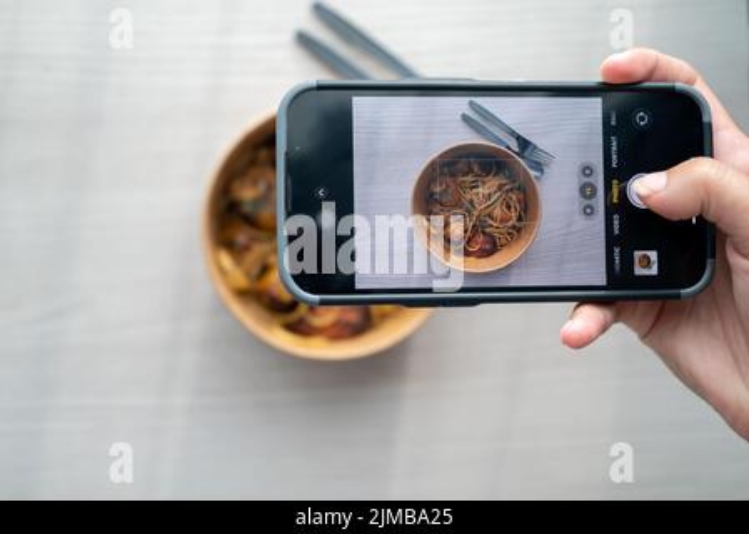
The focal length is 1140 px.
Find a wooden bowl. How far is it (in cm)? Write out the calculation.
Location: (257, 311)
Edges: (211, 184), (354, 357)
Apparent size = sqrt((354 - 211)**2 + (357 - 184)**2) = 224 px
Real size ~ 14.0 cm
Depth = focal length * real size / apparent size = 1140 * 14.0 / 224 = 71.2 cm
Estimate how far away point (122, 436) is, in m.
0.752
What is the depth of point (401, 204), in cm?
60.6
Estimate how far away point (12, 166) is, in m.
0.752
